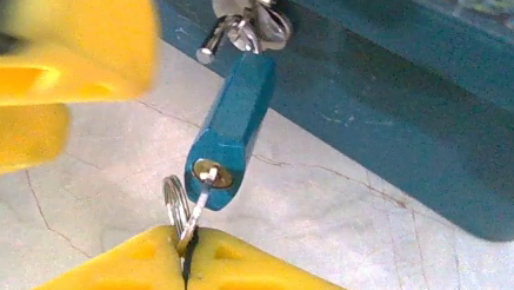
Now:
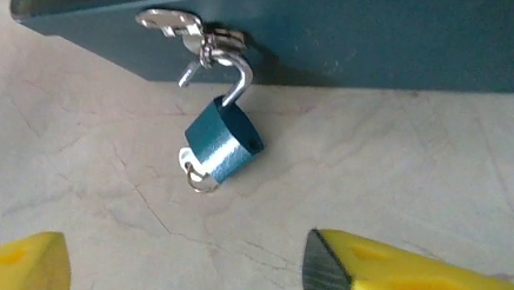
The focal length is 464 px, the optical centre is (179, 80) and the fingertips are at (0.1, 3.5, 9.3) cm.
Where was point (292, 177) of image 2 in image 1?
[238, 231]
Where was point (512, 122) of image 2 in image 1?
[487, 276]
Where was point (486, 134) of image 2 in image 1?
[460, 278]
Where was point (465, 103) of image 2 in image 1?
[448, 235]
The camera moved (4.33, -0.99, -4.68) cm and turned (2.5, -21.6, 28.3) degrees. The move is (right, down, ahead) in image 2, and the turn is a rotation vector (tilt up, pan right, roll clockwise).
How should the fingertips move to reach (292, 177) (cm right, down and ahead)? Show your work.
In image 1: (238, 231)
Lens distortion: small
Without the rotation = (238, 231) rotated by (-2.5, 21.6, -28.3) degrees = (517, 178)
Shift in x = 517 − 292 = 225 px
Pixels from centre = 517 − 179 = 338 px
Depth = (focal length × move right − pixels from centre × move ahead) ÷ shift = (464 × 4.33 − 338 × (-4.68)) ÷ 225 = (2009.12 − (-1581.84)) ÷ 225 = 3590.96 ÷ 225 = 16.0 cm
Right of the camera = (x − centre x) × depth ÷ focal length = (292 − 179) × 16.0 ÷ 464 = 3.9 cm
Down from the camera = (y − centre y) × depth ÷ focal length = (177 − 80) × 16.0 ÷ 464 = 3.3 cm
From the fingertips = (right, down, depth) − fingertips = (3.9, 3.3, 16.0) − (0.1, 3.5, 9.3) = (3.8, -0.2, 6.7) cm
If I closed now, would that point be between the fingertips? no
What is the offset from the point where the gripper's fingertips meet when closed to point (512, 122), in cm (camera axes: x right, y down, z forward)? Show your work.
In image 1: (487, 276)
Lens distortion: small
Without the rotation = (487, 276) rotated by (-2.5, 21.6, -28.3) degrees = (964, 88)
Shift in x = 964 − 512 = 452 px
Pixels from centre = 964 − 179 = 785 px
Depth = (focal length × move right − pixels from centre × move ahead) ÷ shift = (464 × 4.33 − 785 × (-4.68)) ÷ 452 = (2009.12 − (-3673.8)) ÷ 452 = 5682.92 ÷ 452 = 12.6 cm
Right of the camera ≈ 9.2 cm
Down from the camera ≈ 1.1 cm
From the fingertips = (right, down, depth) − fingertips = (9.2, 1.1, 12.6) − (0.1, 3.5, 9.3) = (9.1, -2.4, 3.3) cm
If I closed now, would that point be between the fingertips? no
